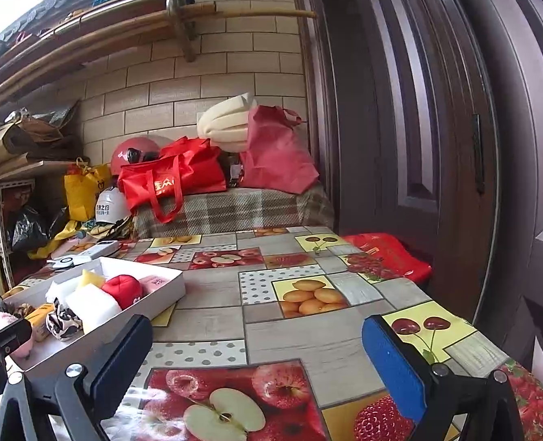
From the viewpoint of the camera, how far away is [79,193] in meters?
0.84

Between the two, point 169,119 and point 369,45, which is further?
point 169,119

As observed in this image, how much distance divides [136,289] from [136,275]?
78 millimetres

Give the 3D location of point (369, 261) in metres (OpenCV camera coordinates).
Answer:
(0.204, 0.080, 0.484)

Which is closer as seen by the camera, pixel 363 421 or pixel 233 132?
pixel 363 421

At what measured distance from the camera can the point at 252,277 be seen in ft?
1.47

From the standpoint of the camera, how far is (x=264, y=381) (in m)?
0.20

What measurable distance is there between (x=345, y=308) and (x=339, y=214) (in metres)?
0.61

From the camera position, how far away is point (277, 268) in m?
0.48

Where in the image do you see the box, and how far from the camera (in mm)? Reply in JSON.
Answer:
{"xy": [163, 293], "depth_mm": 326}

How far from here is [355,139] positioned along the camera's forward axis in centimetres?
85.5

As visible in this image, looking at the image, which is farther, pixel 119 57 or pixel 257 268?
pixel 119 57

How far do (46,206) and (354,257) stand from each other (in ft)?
4.49

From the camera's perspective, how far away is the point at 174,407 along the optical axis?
0.16 metres

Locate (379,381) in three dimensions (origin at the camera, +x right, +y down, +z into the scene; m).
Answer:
(0.105, 0.148, 0.184)

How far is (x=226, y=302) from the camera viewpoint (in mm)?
364

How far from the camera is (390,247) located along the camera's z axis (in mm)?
763

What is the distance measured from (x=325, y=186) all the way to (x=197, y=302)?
2.435 ft
